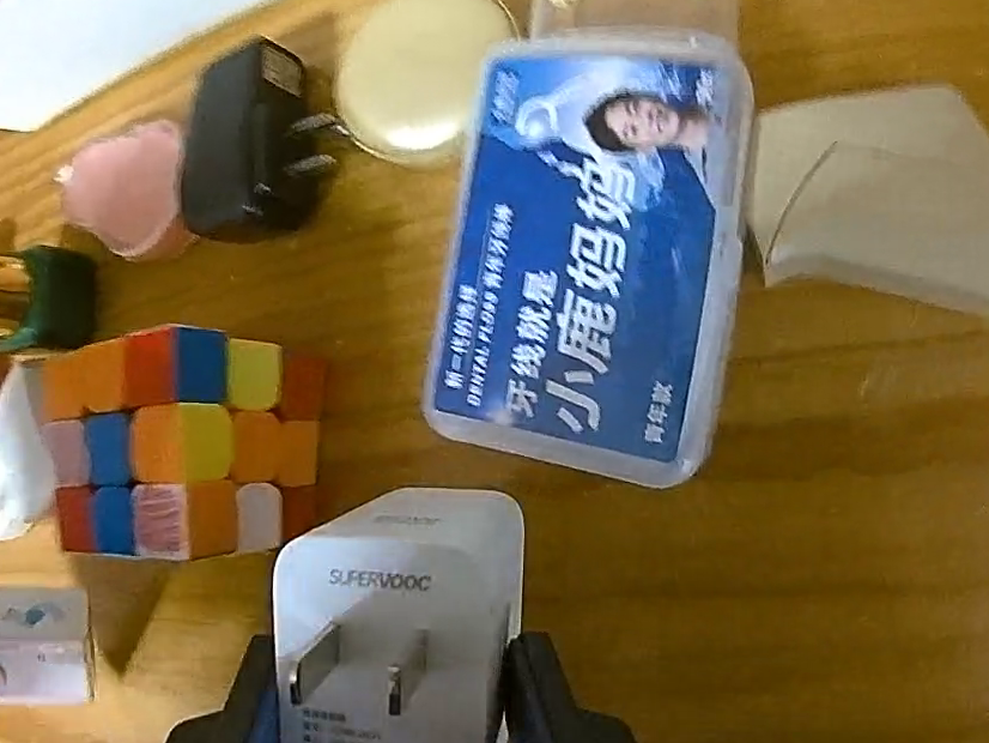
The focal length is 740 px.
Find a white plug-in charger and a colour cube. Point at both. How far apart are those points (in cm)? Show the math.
White plug-in charger: at (393, 604), depth ≈ 9.7 cm
Colour cube: at (181, 436), depth ≈ 16.2 cm
Offset in the image plane ≈ 5.4 cm
Depth offset = 16.2 - 9.7 = 6.5 cm
Straight-line distance = sqrt(offset in the image plane^2 + depth offset^2) = sqrt(5.4^2 + 6.5^2) = 8.5 cm
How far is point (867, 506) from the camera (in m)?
0.140
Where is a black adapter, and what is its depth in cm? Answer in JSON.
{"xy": [254, 167], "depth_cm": 18.6}
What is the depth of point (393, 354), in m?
0.196
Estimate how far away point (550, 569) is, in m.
0.178
